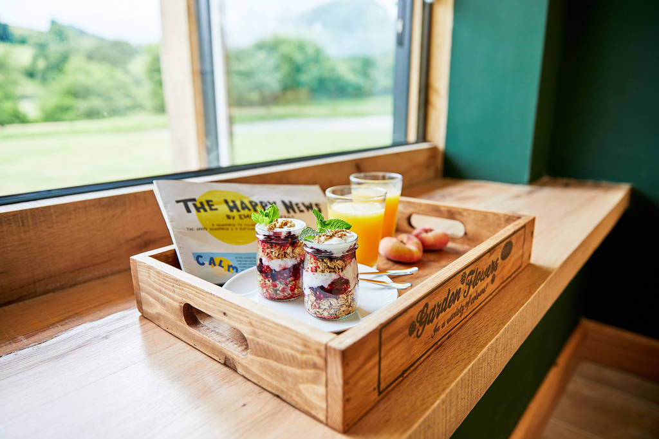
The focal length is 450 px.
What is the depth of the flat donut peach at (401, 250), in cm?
91.0
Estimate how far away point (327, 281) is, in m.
0.595
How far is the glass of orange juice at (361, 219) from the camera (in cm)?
85.8
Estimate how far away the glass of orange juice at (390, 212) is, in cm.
101.1
